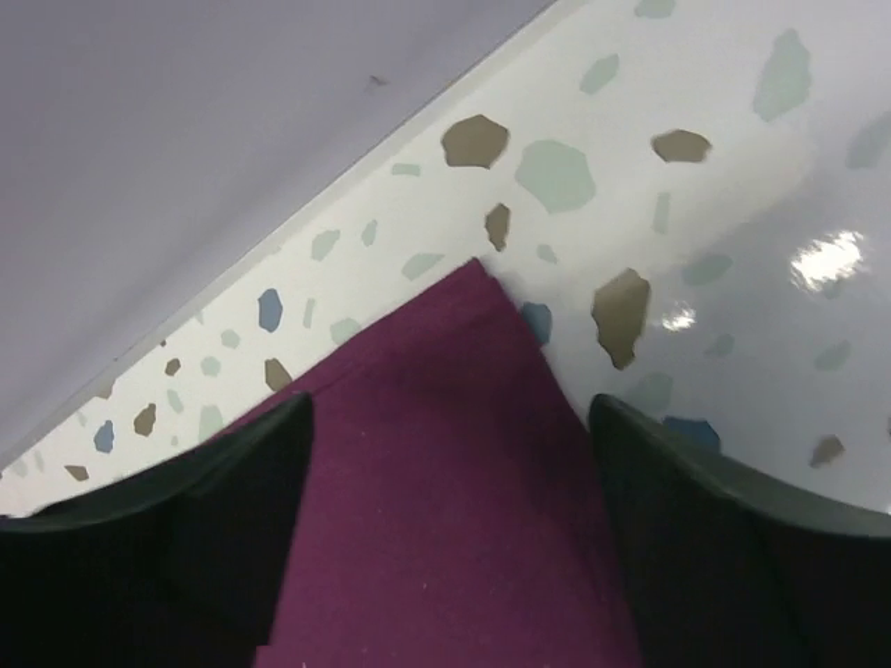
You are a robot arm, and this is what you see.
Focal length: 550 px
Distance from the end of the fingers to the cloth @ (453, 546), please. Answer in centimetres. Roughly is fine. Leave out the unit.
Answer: 5
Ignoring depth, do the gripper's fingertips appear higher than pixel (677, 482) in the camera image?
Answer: yes
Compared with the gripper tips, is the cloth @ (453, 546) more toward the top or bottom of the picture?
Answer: bottom
